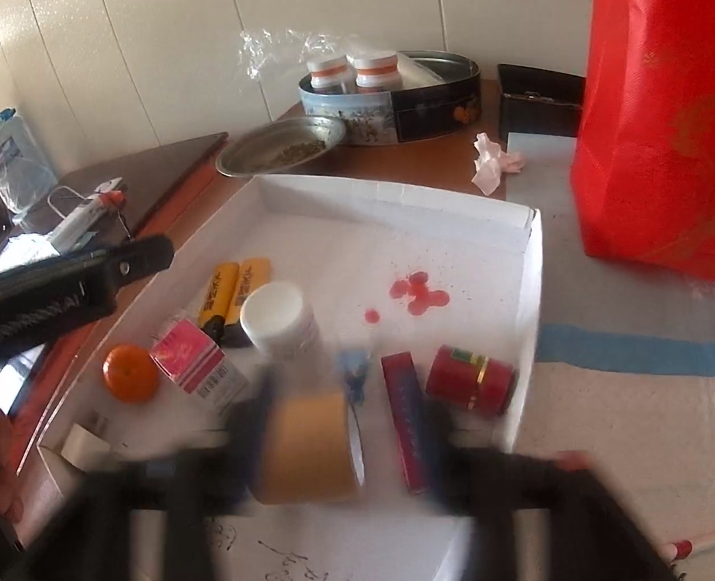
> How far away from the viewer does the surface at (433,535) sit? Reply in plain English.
Looks like 0.136 m.
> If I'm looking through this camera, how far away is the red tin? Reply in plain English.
That's 0.161 m.
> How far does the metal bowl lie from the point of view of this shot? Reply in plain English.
That's 0.412 m.
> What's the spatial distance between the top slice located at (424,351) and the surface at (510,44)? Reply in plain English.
No top slice in view, so I can't say.
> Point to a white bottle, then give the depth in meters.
(285,327), 0.162 m
